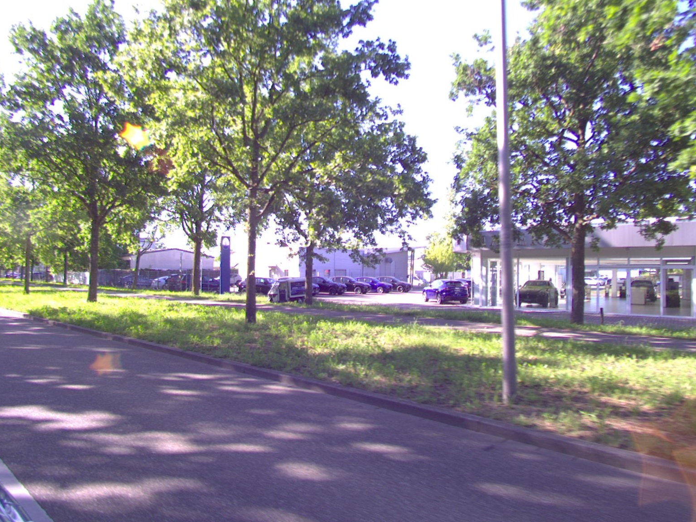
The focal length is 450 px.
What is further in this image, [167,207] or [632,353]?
[167,207]

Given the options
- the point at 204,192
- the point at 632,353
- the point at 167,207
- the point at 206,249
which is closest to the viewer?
the point at 632,353

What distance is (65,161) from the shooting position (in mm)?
17752

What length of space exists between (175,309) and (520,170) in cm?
1356

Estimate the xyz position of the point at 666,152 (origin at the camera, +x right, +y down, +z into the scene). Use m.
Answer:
(8.06, -2.66, 11.45)

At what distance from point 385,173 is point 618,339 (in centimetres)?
629

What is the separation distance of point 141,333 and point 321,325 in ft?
14.8

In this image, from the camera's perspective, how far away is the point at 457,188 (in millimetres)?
14587

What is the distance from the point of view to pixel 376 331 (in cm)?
1080

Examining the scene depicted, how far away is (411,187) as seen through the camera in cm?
1187

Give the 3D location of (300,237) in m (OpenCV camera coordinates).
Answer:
(-2.16, -1.05, 20.43)

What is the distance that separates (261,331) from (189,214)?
15.9m

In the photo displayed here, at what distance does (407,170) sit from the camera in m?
13.6

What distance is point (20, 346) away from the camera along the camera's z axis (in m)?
9.53

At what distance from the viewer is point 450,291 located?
3031 centimetres

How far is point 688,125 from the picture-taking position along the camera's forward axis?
5.64 m

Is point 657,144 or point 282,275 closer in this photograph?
point 657,144

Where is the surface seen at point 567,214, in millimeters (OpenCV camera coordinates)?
(7421, -1534, 15296)

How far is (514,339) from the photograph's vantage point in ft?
30.8

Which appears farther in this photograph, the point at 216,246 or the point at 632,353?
the point at 216,246

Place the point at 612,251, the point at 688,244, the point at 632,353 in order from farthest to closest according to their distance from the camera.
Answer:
the point at 612,251 → the point at 688,244 → the point at 632,353

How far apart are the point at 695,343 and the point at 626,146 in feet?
14.3

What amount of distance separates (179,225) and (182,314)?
2109 centimetres
